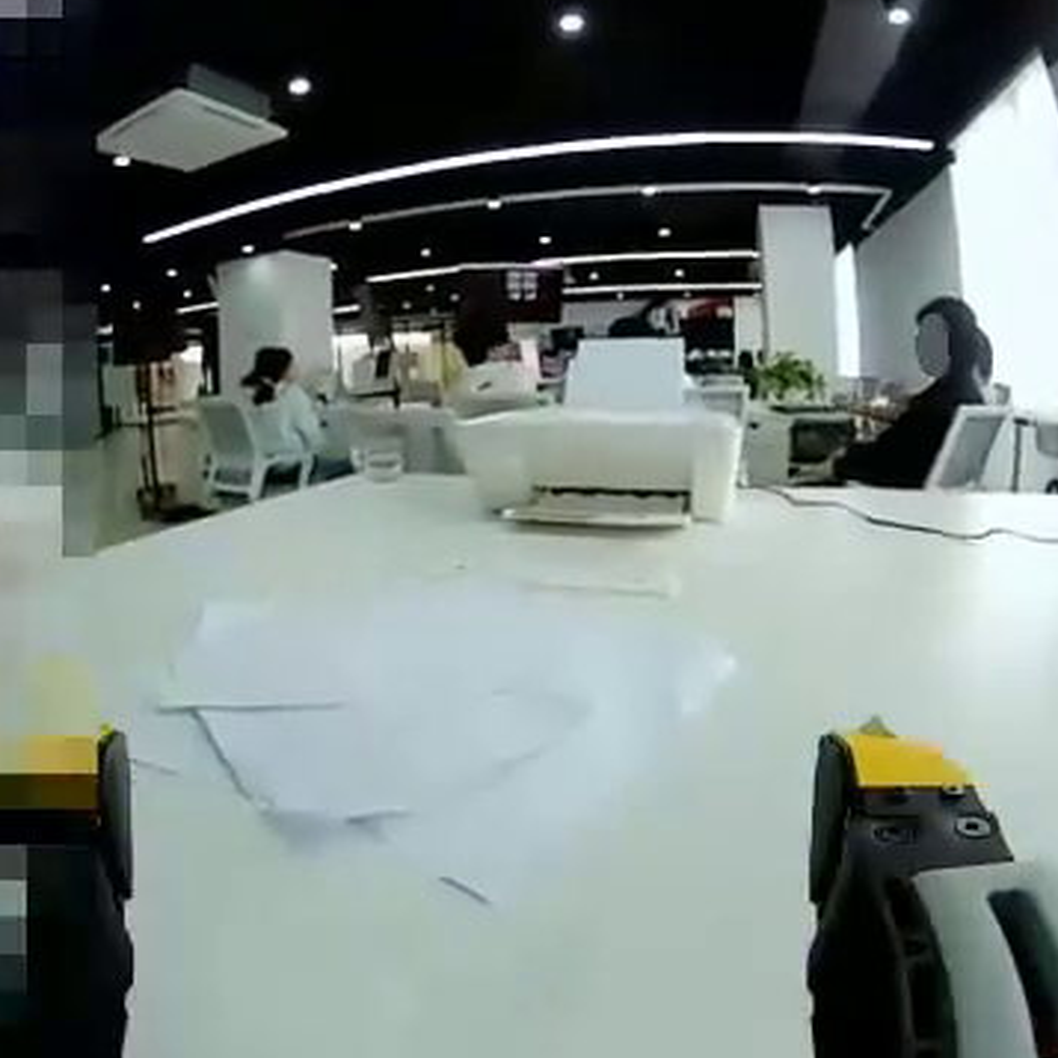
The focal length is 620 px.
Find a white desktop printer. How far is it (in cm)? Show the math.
Position in the image: (549, 466)
Edges: (465, 464), (735, 470)
Span in the image = √((735 - 465)² + (470 - 464)²) = 270 px
Actual span ≈ 40.6 cm
Distance = focal length × actual span / span in the image = 620 × 40.6 / 270 = 93.2 cm
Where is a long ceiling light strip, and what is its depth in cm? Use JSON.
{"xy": [700, 137], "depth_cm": 365.9}
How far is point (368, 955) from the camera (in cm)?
18.6
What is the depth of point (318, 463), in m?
3.434
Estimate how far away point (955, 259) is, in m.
3.396
